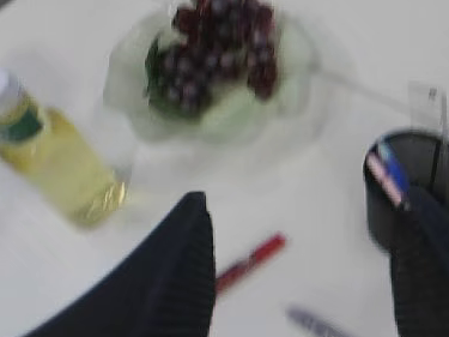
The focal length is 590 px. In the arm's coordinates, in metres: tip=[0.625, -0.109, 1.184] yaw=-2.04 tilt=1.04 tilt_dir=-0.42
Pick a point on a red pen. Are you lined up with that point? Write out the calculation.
Red pen: at (250, 262)
Going straight down, the gripper lands: below the image
Offset right in the image ≈ -0.069 m
Offset up in the image ≈ 0.121 m
Image right, in the arm's axes = (cos(yaw), sin(yaw)) = (cos(-2.04), sin(-2.04)) = (-0.452, -0.892)
Image up, in the arm's axes = (-sin(yaw), cos(yaw)) = (0.892, -0.452)
Move = offset right × image right + offset up × image up = -0.069 × (-0.452, -0.892) + 0.121 × (0.892, -0.452) = (0.139, 0.007) m
New position = tip + move = (0.625, -0.109) + (0.139, 0.007) = (0.764, -0.102) m
Distance to move = √(0.139² + 0.007²) = 0.139 m
Lined up (within 0.02 m)? 0.139 ≥ 0.02, so no
